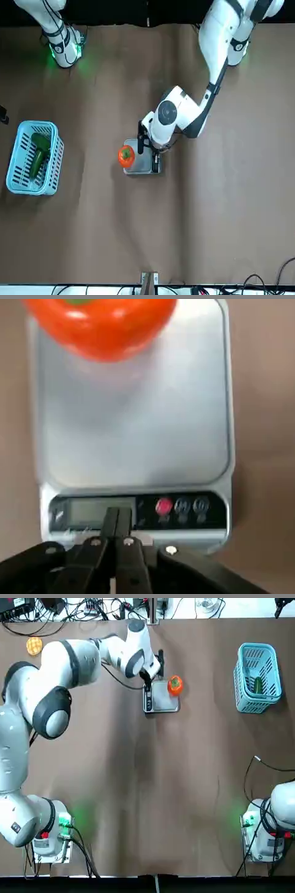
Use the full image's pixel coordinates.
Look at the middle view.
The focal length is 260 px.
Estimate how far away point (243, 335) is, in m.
0.220
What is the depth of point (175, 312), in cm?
19.0
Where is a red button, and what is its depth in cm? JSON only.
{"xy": [163, 506], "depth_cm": 20.7}
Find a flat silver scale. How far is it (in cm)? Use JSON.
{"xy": [132, 418], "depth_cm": 19.2}
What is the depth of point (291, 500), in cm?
22.3
